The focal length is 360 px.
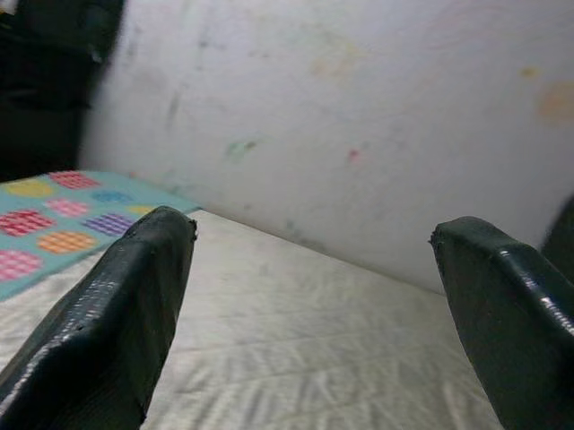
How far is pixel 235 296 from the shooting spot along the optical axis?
0.915 meters

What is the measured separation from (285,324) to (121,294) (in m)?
0.844

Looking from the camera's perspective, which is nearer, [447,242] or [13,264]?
[447,242]

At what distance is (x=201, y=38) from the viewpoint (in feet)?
4.351

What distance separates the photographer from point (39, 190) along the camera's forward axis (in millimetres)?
1132

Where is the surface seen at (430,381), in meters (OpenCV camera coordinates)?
(0.312, 0.392, 0.827)

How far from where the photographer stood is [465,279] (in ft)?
0.293

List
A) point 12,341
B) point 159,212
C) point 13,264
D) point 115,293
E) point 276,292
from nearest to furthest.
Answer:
point 115,293
point 159,212
point 12,341
point 13,264
point 276,292

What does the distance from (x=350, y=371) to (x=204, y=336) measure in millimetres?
315

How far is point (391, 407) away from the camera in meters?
0.718

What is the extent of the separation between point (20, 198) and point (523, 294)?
4.216 ft

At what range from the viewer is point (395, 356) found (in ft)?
2.872

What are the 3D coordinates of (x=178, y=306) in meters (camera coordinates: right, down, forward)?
(-0.029, 0.025, 0.093)

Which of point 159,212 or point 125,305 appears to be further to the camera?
point 159,212

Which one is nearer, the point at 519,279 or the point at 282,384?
the point at 519,279

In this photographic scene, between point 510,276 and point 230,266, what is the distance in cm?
101.7

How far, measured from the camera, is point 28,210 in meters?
1.012

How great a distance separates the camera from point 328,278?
3.840ft

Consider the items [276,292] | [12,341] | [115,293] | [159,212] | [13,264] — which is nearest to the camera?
[115,293]

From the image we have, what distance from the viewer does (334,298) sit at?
3.445 ft

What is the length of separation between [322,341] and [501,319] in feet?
2.706

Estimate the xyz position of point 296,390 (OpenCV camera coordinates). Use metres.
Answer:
(0.009, 0.342, 0.685)
